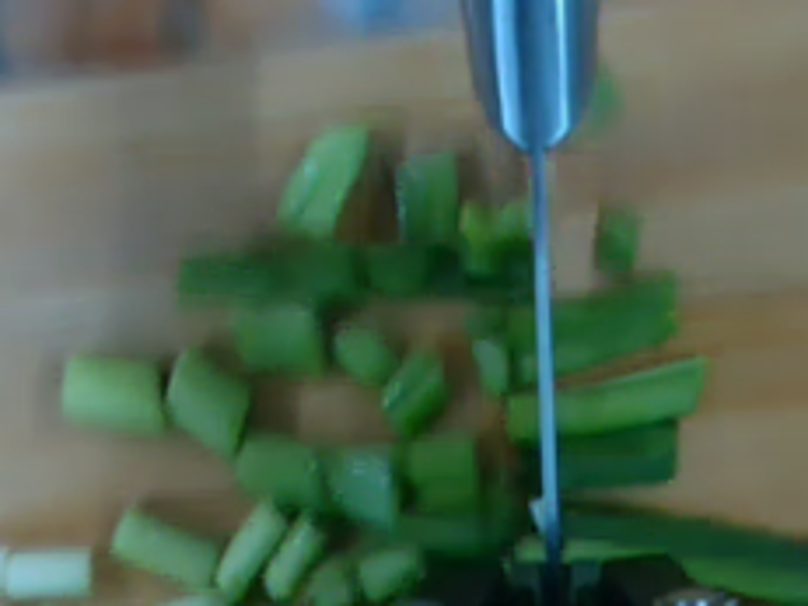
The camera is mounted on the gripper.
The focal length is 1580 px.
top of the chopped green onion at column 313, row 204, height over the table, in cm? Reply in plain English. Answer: Measured up from the table, the highest point of the chopped green onion at column 313, row 204 is at 2.2 cm.
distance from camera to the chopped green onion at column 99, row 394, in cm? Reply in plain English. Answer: From where the picture was taken, the chopped green onion at column 99, row 394 is about 29.3 cm away.
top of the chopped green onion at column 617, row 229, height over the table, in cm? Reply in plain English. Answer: Measured up from the table, the highest point of the chopped green onion at column 617, row 229 is at 1.7 cm.
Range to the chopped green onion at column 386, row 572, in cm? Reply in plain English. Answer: Measured from the camera, the chopped green onion at column 386, row 572 is 29.2 cm away.
